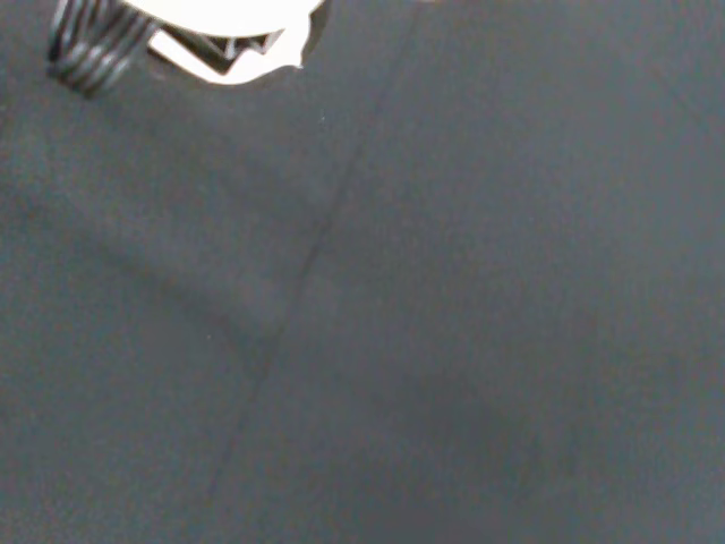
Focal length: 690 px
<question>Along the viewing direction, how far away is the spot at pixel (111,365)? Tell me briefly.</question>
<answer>Depth: 283 millimeters.</answer>
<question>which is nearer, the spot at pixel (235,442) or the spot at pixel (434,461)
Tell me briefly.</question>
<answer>The spot at pixel (235,442) is nearer.</answer>
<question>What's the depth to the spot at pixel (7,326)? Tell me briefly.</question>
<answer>The depth is 263 millimeters.</answer>
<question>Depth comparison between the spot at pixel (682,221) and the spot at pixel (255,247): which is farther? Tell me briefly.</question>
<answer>The spot at pixel (682,221) is farther.</answer>
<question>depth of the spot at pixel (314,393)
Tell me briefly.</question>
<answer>The spot at pixel (314,393) sits about 337 millimeters away.</answer>
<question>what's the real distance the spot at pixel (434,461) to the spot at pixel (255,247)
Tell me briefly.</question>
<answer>I get 150 millimeters.</answer>
